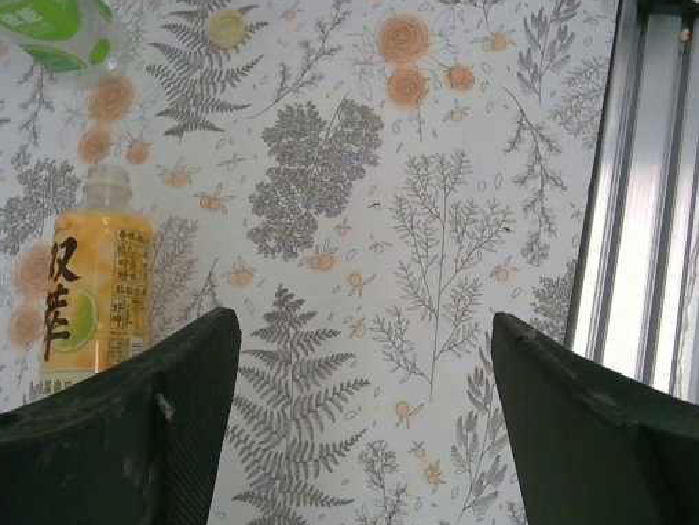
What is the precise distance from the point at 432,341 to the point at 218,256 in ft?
0.532

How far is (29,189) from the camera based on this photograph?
429 mm

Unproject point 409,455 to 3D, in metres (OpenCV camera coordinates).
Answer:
(0.037, 0.119, 0.335)

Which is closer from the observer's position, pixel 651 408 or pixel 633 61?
pixel 651 408

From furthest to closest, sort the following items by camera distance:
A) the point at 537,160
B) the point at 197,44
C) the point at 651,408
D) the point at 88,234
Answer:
the point at 197,44 → the point at 537,160 → the point at 88,234 → the point at 651,408

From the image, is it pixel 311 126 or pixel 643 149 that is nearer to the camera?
pixel 643 149

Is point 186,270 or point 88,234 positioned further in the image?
point 186,270

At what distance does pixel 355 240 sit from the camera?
1.219 feet

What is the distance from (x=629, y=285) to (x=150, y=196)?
340mm

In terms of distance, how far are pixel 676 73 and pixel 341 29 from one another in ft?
0.789

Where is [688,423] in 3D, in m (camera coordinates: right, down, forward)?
(0.046, 0.022, 0.072)

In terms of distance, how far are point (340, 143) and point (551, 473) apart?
1.038 feet

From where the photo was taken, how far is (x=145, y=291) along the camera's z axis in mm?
361

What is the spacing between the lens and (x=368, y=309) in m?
0.360

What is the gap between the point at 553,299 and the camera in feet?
1.116

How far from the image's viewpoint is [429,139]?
1.243 ft

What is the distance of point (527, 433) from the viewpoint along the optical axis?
0.385 ft

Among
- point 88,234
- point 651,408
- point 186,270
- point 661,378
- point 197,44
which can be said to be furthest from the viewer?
point 197,44

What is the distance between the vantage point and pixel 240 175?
399 mm

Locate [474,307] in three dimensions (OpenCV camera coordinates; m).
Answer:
(0.080, 0.029, 0.348)

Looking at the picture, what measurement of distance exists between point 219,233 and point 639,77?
1.027 feet

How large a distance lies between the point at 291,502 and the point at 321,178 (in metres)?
0.216

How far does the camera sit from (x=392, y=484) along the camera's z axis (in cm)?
33.3
